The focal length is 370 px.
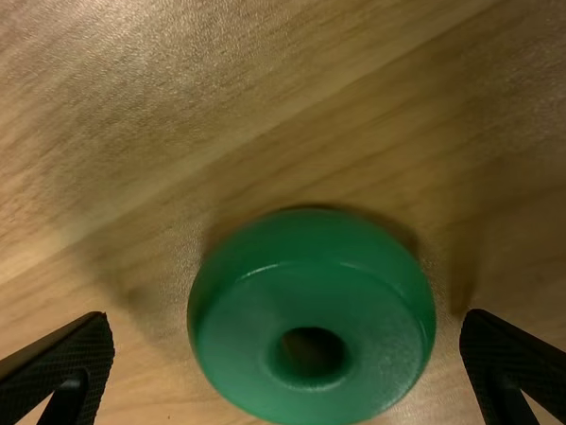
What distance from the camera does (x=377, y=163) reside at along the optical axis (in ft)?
0.264

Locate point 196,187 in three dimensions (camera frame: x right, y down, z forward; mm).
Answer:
(-20, -6, 85)

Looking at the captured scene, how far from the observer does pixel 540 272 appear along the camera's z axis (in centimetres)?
9.1

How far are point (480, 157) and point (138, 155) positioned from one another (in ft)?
0.246

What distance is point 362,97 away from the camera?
7.4cm

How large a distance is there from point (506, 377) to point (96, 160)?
0.309ft

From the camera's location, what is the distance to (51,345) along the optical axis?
0.069m

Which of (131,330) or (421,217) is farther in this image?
(131,330)

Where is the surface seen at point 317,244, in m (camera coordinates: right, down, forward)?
(0.007, 0.006, 0.074)

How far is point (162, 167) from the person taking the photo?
84 mm

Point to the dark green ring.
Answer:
[308, 311]

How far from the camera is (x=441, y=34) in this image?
6.8cm

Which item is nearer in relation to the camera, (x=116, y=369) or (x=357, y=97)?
(x=357, y=97)

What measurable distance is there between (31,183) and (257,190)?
0.177 ft

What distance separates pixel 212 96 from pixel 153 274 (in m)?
0.050

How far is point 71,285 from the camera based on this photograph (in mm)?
101

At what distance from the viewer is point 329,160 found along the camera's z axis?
0.265 ft
